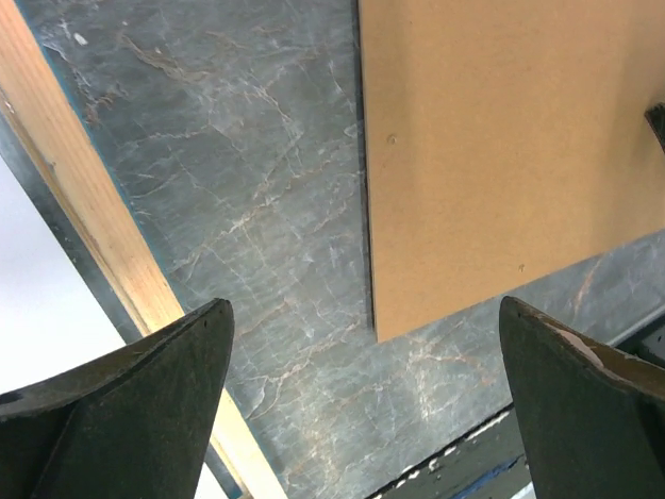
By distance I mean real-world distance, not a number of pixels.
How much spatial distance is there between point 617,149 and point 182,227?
11.62 inches

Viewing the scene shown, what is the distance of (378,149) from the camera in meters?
0.221

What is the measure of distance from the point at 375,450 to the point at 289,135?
0.212m

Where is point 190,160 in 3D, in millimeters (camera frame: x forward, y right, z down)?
(185, -55, -35)

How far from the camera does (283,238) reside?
21.6 centimetres

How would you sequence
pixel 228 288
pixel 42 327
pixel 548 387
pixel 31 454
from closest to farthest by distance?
pixel 31 454, pixel 548 387, pixel 42 327, pixel 228 288

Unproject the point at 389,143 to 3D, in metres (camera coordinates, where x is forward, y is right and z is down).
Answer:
(0.223, 0.028, -0.052)

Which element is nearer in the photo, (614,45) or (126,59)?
(126,59)

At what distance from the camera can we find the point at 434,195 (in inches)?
9.72

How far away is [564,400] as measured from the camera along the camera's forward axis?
0.310 feet

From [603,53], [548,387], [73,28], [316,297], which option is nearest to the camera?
[548,387]

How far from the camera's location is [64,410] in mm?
71

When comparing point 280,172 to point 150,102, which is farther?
point 280,172

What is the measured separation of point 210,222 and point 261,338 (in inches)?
2.58

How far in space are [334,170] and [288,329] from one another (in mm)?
83

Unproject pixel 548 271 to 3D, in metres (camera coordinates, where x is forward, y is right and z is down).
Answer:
(0.321, 0.157, 0.016)

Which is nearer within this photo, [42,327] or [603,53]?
[42,327]

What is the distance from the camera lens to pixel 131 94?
16.9cm

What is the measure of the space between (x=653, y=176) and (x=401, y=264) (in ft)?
0.805

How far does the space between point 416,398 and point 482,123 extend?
0.179m

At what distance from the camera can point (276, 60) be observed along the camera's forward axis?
0.612 ft

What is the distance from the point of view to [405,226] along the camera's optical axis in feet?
0.805

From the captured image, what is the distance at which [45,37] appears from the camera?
0.153 meters
